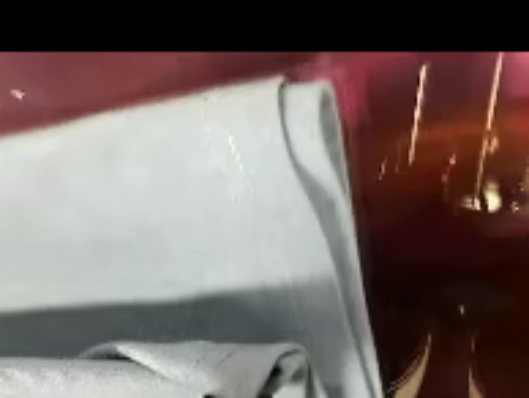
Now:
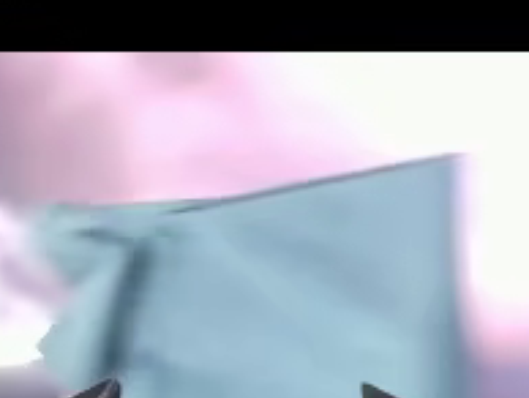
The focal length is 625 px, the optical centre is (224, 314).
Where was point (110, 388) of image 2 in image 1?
on the gripper
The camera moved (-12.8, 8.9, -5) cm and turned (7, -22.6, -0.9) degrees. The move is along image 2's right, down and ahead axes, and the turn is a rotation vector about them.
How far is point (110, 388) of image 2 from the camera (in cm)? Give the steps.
Match in image 1: it moves with the camera, so can't triangulate
Estimated depth ~ 15.8 cm
